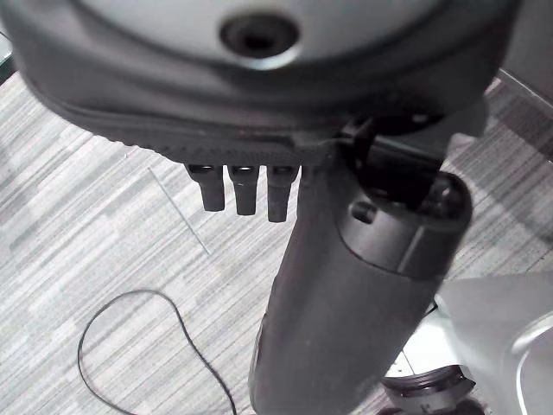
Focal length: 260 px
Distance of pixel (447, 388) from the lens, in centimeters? 20.8 cm
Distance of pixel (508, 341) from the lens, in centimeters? 13.3 cm
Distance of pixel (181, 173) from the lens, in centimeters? 73.5 cm
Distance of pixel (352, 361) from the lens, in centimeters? 9.0 cm
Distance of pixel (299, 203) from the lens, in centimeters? 9.9 cm
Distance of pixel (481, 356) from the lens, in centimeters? 14.9 cm
